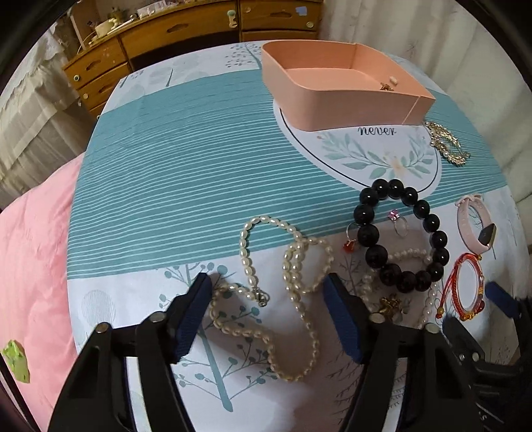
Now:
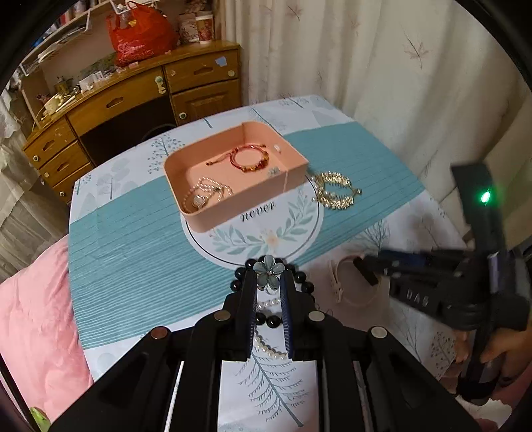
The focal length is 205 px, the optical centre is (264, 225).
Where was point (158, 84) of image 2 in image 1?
[229, 18]
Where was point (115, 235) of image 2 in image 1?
[163, 120]
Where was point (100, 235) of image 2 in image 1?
[140, 121]
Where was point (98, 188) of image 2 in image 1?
[150, 79]
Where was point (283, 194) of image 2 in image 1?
[402, 125]
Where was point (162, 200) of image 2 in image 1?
[244, 89]
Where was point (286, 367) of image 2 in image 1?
hidden
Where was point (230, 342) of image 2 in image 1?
on the gripper
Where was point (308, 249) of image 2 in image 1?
[434, 192]
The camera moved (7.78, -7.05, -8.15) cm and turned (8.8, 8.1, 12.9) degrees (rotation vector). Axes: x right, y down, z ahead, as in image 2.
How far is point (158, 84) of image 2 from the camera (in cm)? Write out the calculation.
Match in image 1: (229, 18)
Lens distortion: too large to triangulate
Depth ≈ 63.6 cm
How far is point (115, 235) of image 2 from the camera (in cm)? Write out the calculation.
Match in image 1: (163, 120)
Lens distortion: too large to triangulate
Depth ≈ 25.3 cm
